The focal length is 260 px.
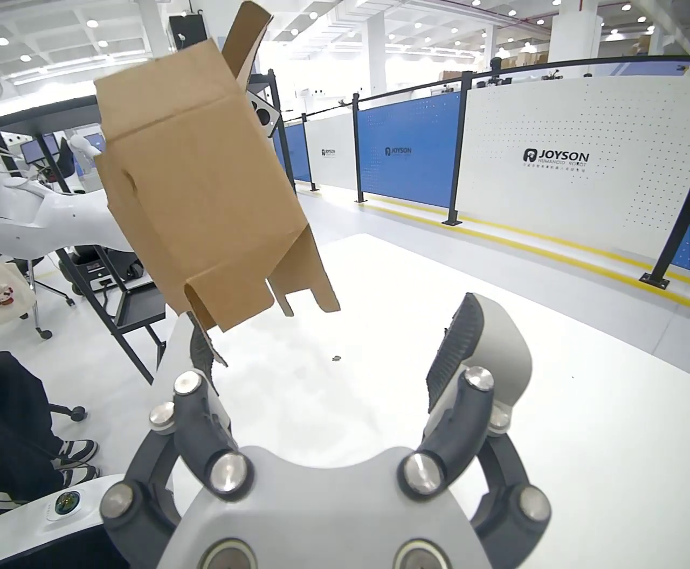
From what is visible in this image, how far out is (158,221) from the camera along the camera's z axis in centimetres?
13.4

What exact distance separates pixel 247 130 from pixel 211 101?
0.022 meters

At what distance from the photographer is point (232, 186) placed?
139mm

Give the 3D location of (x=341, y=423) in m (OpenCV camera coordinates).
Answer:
(0.008, 0.171, 0.322)

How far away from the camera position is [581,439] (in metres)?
0.264

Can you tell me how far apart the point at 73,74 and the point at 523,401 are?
6020 millimetres

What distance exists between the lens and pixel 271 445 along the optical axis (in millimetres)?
307

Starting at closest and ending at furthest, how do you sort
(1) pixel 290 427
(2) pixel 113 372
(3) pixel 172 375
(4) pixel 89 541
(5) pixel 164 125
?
(3) pixel 172 375
(5) pixel 164 125
(1) pixel 290 427
(4) pixel 89 541
(2) pixel 113 372

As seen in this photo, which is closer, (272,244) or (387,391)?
(272,244)

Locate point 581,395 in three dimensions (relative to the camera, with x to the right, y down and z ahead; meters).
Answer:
(0.309, 0.136, 0.304)

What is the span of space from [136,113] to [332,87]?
6.117 m

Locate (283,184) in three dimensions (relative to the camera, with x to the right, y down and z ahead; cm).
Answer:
(-3.0, -5.7, 14.9)

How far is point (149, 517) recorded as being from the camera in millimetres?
61

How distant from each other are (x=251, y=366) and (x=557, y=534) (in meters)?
0.400

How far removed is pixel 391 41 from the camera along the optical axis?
4.515 meters

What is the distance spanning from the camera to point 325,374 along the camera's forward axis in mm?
386

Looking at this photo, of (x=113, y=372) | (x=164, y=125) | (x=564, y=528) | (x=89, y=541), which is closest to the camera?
(x=164, y=125)

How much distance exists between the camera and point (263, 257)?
0.153 meters

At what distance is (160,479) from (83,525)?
2.245ft

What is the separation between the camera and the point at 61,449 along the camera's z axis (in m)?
0.913

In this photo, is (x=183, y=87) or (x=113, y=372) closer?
(x=183, y=87)

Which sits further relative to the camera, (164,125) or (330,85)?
(330,85)

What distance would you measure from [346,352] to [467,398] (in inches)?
14.00
